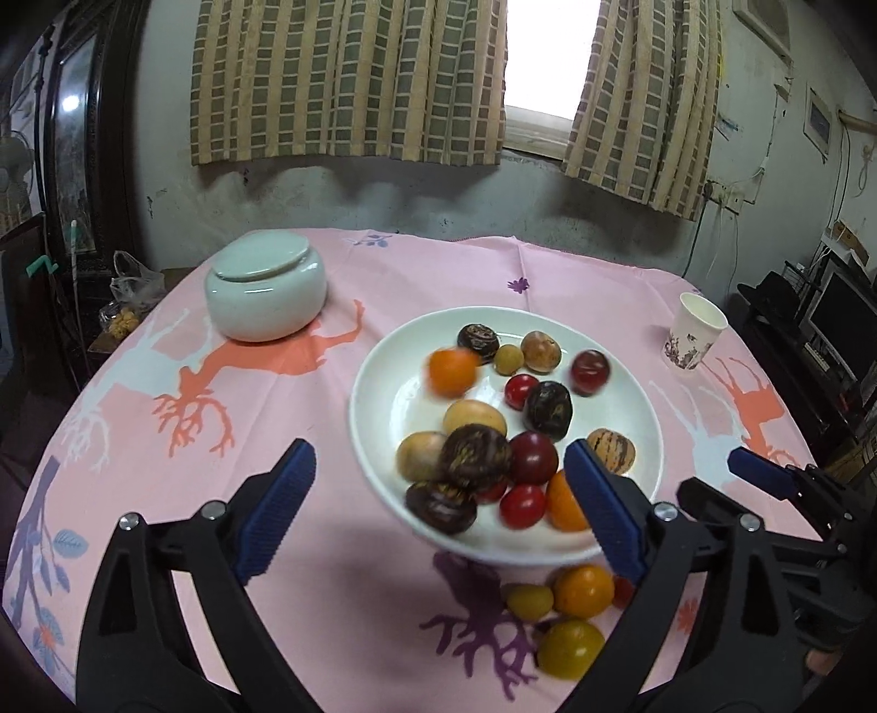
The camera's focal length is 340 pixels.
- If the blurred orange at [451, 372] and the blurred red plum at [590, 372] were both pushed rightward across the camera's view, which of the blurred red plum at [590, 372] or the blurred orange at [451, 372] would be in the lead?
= the blurred red plum
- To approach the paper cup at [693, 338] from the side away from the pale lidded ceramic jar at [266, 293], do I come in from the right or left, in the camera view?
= right
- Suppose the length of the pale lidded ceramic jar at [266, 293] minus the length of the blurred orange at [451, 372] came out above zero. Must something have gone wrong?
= no
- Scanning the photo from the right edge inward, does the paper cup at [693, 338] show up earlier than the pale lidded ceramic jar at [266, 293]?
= yes
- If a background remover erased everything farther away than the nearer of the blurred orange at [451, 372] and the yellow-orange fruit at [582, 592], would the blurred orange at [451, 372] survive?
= no
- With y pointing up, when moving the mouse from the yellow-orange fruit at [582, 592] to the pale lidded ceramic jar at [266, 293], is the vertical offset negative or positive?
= positive
